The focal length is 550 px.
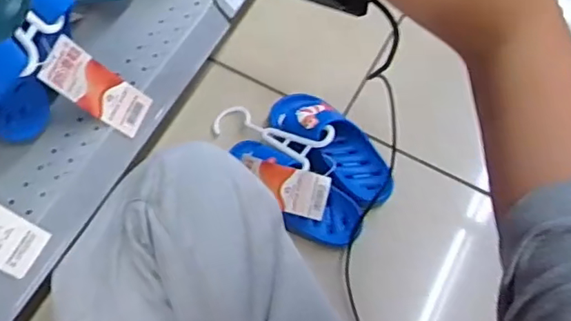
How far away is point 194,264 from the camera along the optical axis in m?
0.55

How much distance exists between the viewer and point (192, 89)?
0.87 metres

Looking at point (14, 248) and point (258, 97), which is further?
point (258, 97)

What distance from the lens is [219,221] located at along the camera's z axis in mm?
551

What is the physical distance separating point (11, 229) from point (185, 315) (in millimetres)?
231

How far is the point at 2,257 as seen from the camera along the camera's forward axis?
24.58 inches

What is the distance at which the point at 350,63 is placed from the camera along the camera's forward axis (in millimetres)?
986

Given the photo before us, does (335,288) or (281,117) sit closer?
(335,288)

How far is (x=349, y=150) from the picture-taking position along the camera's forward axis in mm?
804

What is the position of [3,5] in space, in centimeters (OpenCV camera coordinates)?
(-18.0, -9.9, 35.4)

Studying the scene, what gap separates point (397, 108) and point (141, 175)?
0.33 meters

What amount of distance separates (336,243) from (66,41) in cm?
42.5

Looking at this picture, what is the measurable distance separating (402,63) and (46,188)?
0.45 m

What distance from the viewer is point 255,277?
544 mm

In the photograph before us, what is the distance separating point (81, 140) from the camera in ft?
2.28

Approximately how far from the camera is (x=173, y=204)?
0.55 m

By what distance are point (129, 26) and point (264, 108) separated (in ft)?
0.76

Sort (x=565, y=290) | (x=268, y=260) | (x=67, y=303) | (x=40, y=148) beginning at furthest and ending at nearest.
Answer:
(x=40, y=148)
(x=67, y=303)
(x=268, y=260)
(x=565, y=290)

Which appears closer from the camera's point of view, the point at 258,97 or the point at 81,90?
the point at 81,90

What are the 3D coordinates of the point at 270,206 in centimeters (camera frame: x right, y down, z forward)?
(-1.6, 4.9, 58.3)

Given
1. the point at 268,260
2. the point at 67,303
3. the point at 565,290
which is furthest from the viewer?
the point at 67,303

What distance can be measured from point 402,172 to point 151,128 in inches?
13.91

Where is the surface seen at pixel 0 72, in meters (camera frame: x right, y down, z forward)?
(-0.281, -0.086, 0.547)
